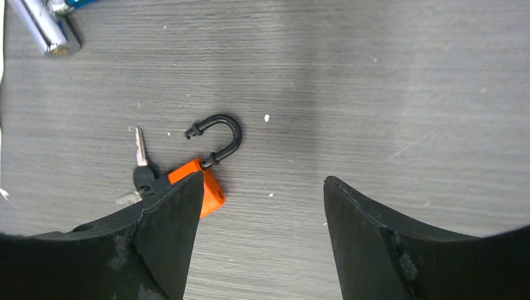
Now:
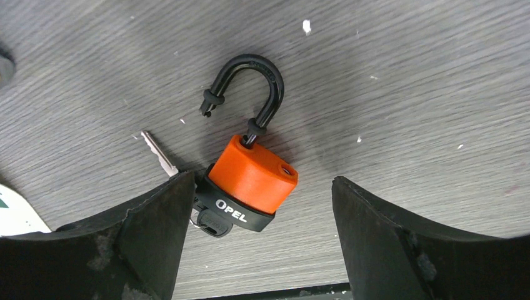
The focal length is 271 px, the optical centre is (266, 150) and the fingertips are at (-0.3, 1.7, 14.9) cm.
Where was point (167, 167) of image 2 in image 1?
[140, 159]
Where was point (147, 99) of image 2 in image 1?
[154, 110]
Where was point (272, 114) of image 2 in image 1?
[226, 155]
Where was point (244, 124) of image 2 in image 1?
[207, 153]
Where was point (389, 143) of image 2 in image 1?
[287, 204]
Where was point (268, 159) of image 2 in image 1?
[211, 183]
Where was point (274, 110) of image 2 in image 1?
[228, 153]
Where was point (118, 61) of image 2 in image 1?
[150, 81]
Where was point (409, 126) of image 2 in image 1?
[301, 198]
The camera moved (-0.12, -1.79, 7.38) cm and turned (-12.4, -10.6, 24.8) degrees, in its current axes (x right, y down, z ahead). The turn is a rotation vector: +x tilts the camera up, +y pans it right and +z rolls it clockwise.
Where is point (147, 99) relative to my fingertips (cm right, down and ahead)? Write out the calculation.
Match in image 1: (154, 110)
Lens distortion: small
Corrected for the turn = (154, 110) rotated by (12.4, 10.6, -24.8) degrees = (187, 94)
Disparity in x = 187 - 147 = 40 px
Pixels from centre = 187 - 266 = -79 px
Depth = (focal length * move right - pixels from centre * move ahead) / disparity = (271 * (-0.12) - (-79) * 7.38) / 40 = (-32.52 - (-583.02)) / 40 = 550.5 / 40 = 13.8 cm
Right of the camera = (x - centre x) * depth / focal length = (147 - 266) * 13.8 / 271 = -6.1 cm
Down from the camera = (y - centre y) * depth / focal length = (99 - 150) * 13.8 / 271 = -2.6 cm
Offset = (right, down, depth) - fingertips = (-6.1, -2.6, 13.8) - (-0.3, 1.7, 14.9) = (-5.8, -4.3, -1.1) cm
Would closing now pinch that exact spot? no
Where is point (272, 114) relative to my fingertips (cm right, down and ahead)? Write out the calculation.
Match in image 1: (226, 155)
Lens distortion: small
Corrected for the turn = (226, 155) rotated by (12.4, 10.6, -24.8) degrees = (268, 103)
Disparity in y = 103 - 114 = -11 px
Pixels from centre = 103 - 150 = -47 px
Depth = (focal length * move down - pixels from centre * move ahead) / disparity = (271 * (-1.79) - (-47) * 7.38) / (-11) = (-485.09 - (-346.86)) / (-11) = -138.23 / (-11) = 12.6 cm
Right of the camera = (x - centre x) * depth / focal length = (272 - 266) * 12.6 / 271 = 0.3 cm
Down from the camera = (y - centre y) * depth / focal length = (114 - 150) * 12.6 / 271 = -1.7 cm
Offset = (right, down, depth) - fingertips = (0.3, -1.7, 12.6) - (-0.3, 1.7, 14.9) = (0.6, -3.4, -2.3) cm
Would closing now pinch that exact spot? no
